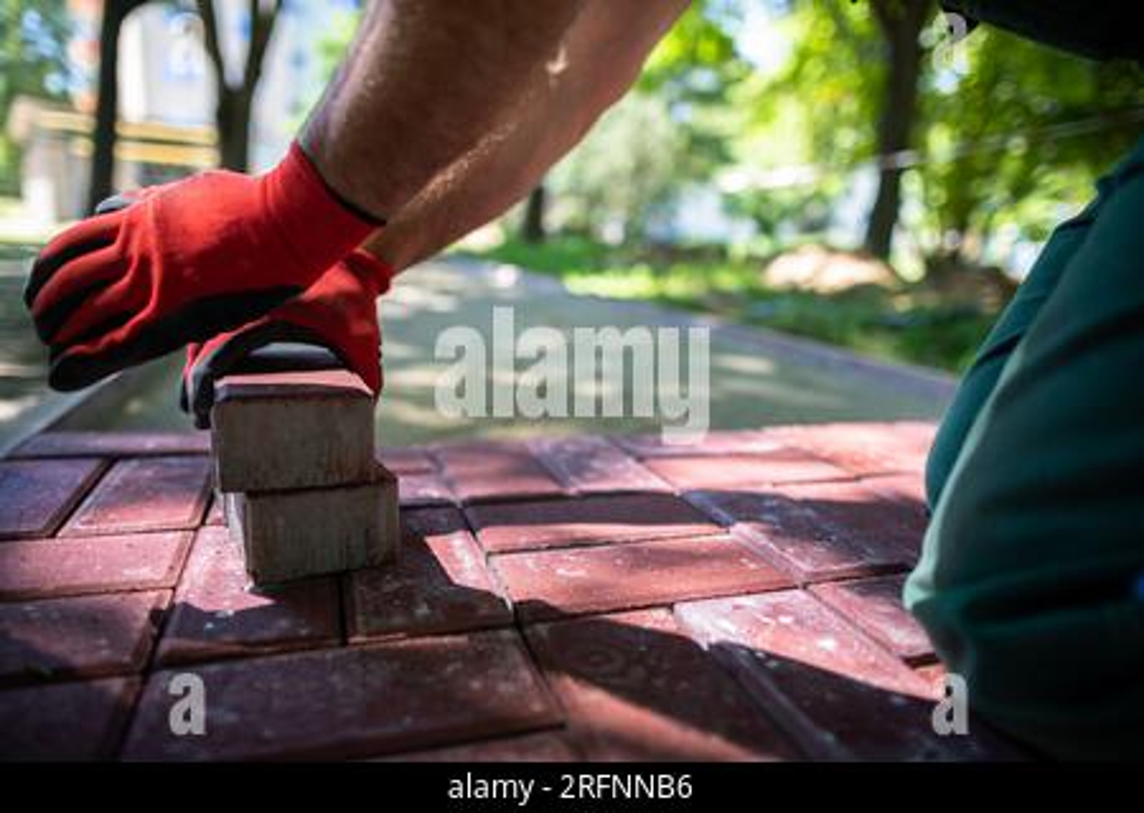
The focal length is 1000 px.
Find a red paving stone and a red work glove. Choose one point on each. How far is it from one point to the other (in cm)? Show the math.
Red paving stone: pixel (354, 702), depth ≈ 50.5 cm
Red work glove: pixel (184, 265), depth ≈ 53.2 cm
Gap in the image plane ≈ 24.4 cm
Depth gap = 53.2 − 50.5 = 2.7 cm
Straight-line distance = √(gap in the image plane² + depth gap²) = √(24.4² + 2.7²) = 24.5 cm
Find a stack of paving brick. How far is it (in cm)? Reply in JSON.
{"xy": [303, 473], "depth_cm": 58.2}
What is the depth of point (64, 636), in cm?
54.0
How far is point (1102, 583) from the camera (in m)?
0.466
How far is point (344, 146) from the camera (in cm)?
51.0
